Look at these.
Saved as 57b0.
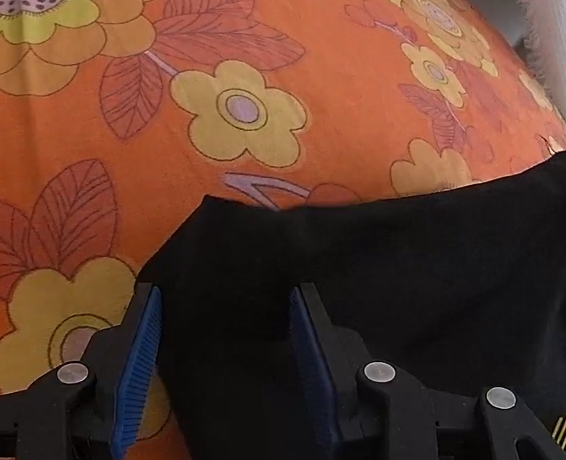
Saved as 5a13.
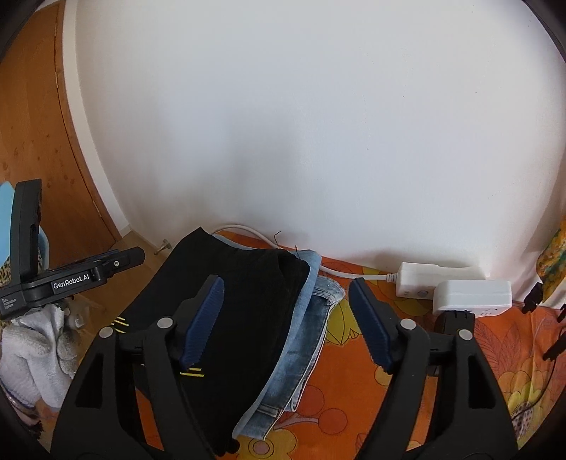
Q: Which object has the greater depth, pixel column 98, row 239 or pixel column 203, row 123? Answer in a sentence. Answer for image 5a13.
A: That's pixel column 98, row 239.
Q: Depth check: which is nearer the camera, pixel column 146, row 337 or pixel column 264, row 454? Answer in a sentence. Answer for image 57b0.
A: Pixel column 146, row 337 is nearer.
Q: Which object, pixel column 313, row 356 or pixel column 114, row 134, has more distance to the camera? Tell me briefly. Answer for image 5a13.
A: Pixel column 114, row 134, I'd say.
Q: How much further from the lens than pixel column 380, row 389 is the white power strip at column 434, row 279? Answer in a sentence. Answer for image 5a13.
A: The gap is 3.8 cm.
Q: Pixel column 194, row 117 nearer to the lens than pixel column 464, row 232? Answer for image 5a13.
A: no
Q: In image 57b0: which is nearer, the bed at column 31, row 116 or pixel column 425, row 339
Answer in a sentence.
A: It's the bed at column 31, row 116.
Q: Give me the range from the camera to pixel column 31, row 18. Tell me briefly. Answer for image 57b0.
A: Around 16.8 cm.
